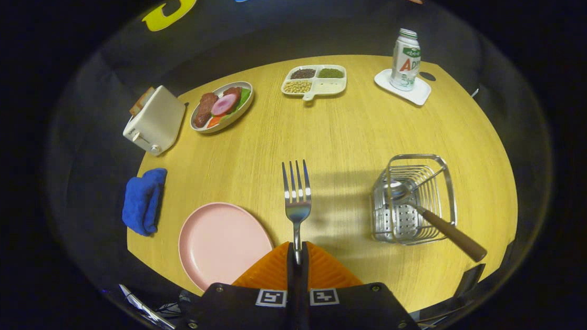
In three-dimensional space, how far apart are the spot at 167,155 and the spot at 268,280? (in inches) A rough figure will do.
20

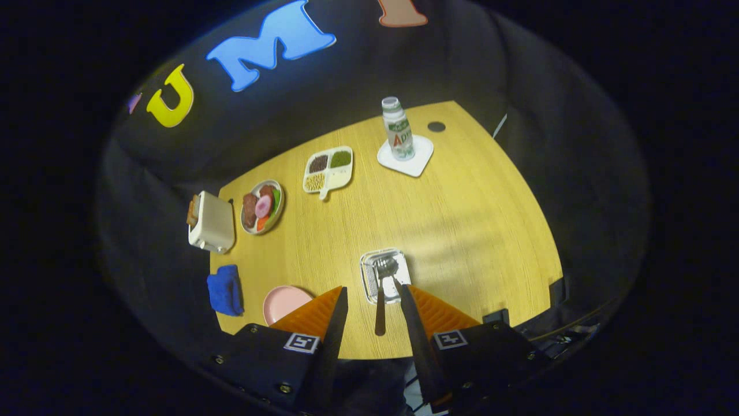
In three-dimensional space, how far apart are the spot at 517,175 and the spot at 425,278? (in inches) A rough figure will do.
14

